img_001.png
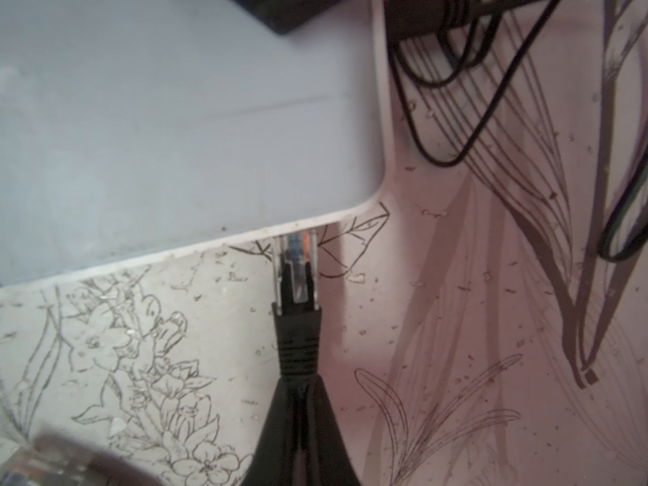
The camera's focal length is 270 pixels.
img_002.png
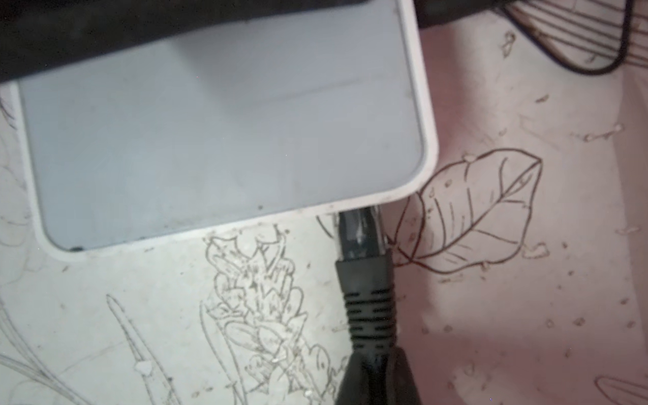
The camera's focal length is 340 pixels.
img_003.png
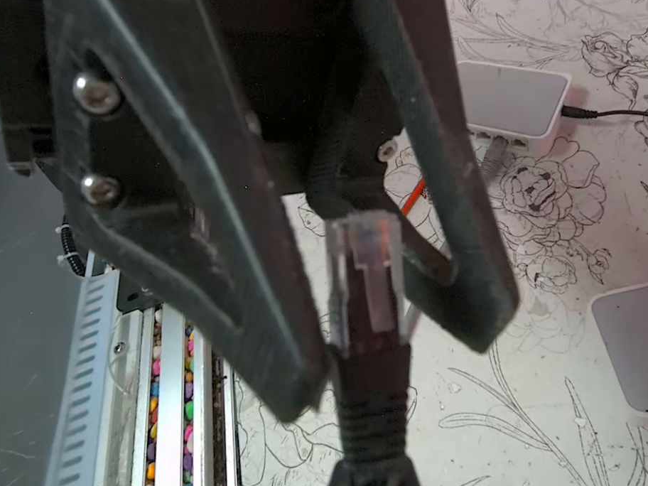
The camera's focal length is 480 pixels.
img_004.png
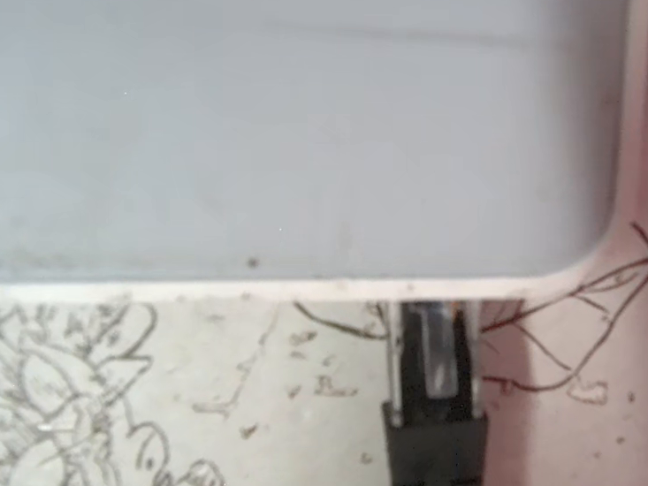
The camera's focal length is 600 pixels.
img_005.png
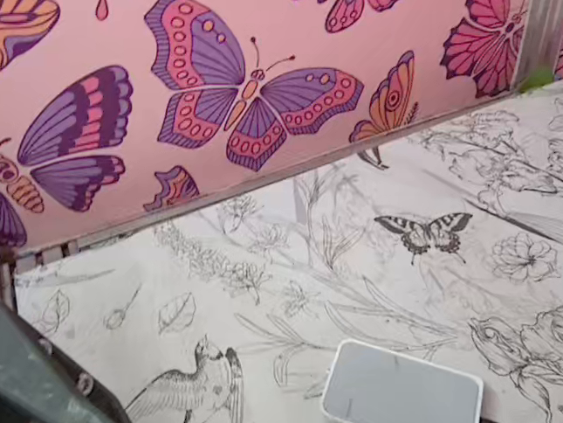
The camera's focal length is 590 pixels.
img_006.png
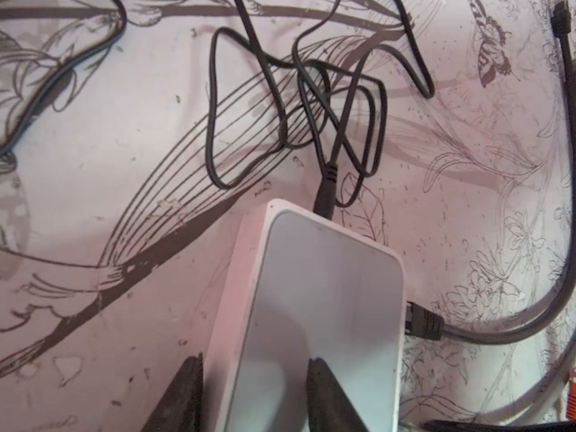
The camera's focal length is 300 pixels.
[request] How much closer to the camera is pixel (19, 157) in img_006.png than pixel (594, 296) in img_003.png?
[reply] 221 millimeters
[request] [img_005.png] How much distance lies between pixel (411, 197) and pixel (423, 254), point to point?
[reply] Around 78 millimeters
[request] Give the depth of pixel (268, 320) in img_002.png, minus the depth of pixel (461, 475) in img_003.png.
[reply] -177 millimeters
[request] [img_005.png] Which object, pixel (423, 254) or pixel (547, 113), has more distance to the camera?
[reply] Pixel (547, 113)
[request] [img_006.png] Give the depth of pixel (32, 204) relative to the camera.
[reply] Around 83 millimeters
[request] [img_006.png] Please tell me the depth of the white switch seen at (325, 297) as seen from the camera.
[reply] Around 103 millimeters
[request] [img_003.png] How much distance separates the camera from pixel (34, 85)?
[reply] Around 103 millimeters
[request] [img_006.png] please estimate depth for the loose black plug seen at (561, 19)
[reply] Around 351 millimeters
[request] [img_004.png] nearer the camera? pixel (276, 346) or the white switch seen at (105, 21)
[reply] The white switch seen at (105, 21)
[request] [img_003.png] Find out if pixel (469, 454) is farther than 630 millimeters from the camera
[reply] No
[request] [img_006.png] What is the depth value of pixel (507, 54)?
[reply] Around 278 millimeters
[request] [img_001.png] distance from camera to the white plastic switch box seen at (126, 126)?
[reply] Around 60 millimeters
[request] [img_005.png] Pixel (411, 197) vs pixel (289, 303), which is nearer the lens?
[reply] Pixel (289, 303)
